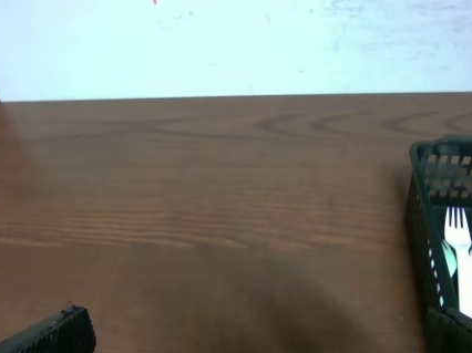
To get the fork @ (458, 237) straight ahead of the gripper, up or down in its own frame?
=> down
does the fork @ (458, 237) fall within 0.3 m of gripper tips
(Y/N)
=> N
